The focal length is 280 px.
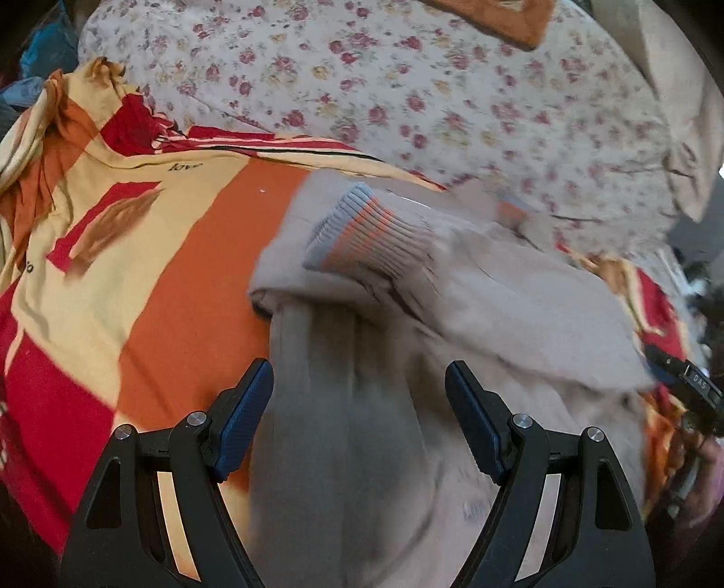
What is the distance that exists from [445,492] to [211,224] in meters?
0.254

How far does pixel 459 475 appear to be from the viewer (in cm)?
12.7

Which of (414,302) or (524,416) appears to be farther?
(414,302)

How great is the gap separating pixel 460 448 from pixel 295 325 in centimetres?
11.7

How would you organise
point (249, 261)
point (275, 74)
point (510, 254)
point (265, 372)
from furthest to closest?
point (275, 74)
point (510, 254)
point (249, 261)
point (265, 372)

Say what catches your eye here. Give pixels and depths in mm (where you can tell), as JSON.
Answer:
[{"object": "floral sheet", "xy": [407, 90], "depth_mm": 300}, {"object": "beige sweater", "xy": [498, 316]}]

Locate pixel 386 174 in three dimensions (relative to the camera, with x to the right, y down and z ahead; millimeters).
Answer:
(37, -163, 341)

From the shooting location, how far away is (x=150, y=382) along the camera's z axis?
0.122 m

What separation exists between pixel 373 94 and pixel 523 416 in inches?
15.23

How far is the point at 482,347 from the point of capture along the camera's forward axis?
0.159 metres

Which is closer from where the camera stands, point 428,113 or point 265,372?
point 265,372

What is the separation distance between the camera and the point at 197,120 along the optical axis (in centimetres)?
29.3

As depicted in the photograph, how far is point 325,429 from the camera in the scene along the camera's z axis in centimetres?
12.1

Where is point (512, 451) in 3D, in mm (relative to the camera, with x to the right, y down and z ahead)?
(44, 44, 62)

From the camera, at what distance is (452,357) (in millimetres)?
156

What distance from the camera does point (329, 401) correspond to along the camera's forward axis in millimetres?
130

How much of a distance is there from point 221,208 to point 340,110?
0.213 metres

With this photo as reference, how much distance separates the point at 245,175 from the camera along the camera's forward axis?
0.268m
